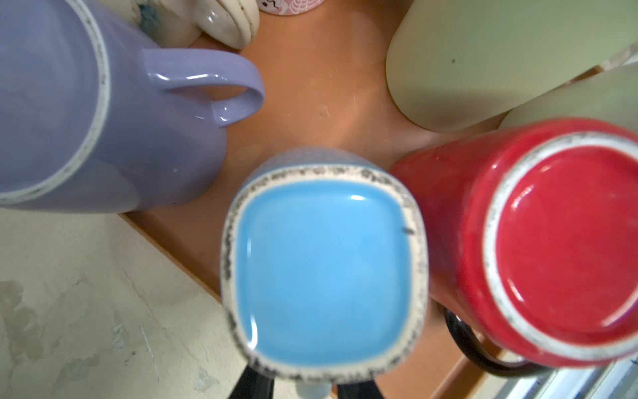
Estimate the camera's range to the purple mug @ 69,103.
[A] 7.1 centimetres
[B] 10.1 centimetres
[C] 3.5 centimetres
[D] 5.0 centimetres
A
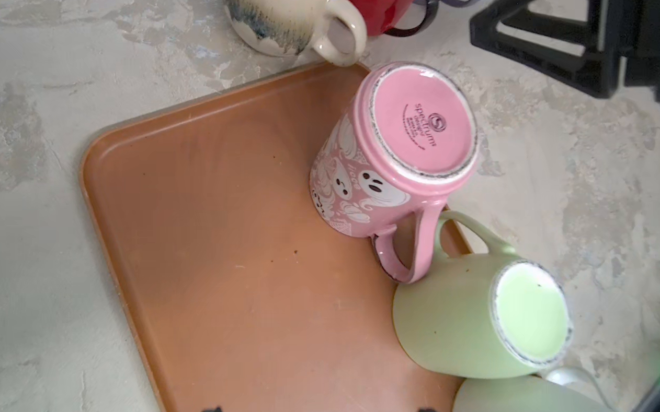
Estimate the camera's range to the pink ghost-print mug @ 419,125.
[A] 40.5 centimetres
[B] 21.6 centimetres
B
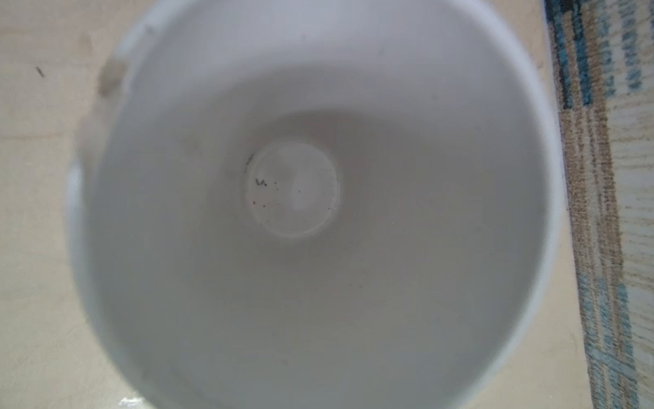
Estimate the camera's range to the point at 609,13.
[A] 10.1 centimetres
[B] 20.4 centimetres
B
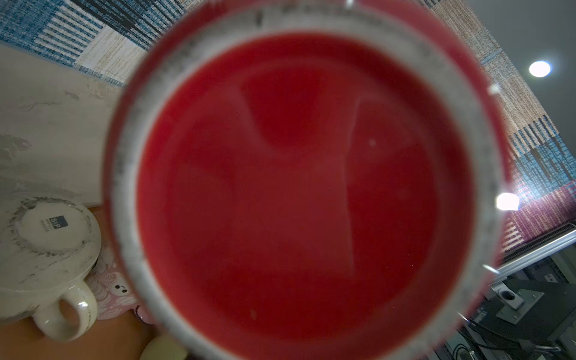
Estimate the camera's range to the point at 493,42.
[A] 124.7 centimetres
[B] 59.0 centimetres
B
